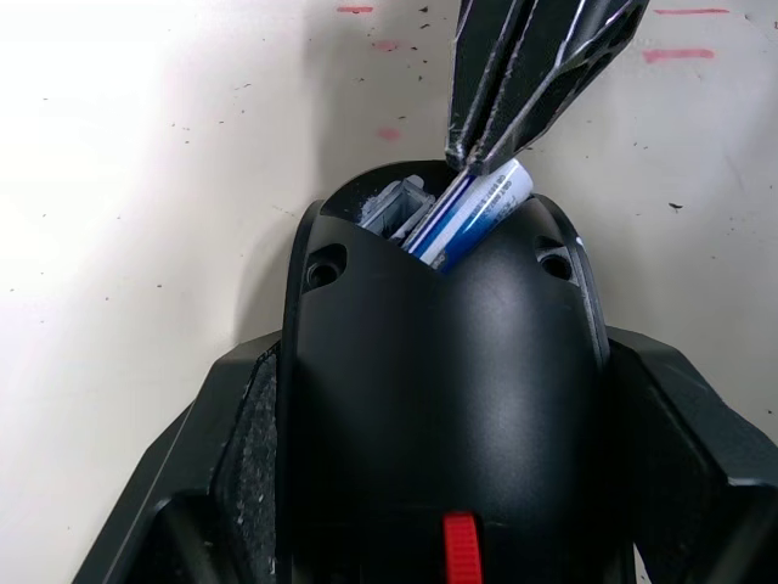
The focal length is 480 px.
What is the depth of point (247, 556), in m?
0.061
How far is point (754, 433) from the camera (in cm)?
5.8
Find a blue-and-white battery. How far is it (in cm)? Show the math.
Location: (471, 207)
Opposite edges: (417, 256), (518, 163)
Size in pixels = √((518 - 417)² + (256 - 163)²) = 137 px
Physical size ≈ 2.5 cm
Depth = focal length × physical size / size in pixels = 480 × 2.5 / 137 = 8.8 cm
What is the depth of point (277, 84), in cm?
13.8
